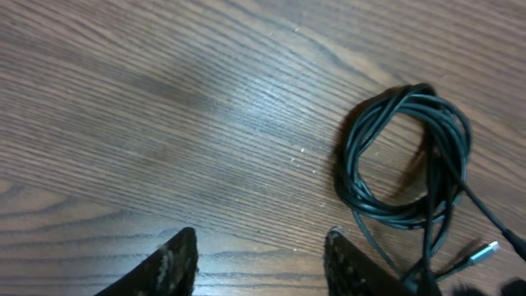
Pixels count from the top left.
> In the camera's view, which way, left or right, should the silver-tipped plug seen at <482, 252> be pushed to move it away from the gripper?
right
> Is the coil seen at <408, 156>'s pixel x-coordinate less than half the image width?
no
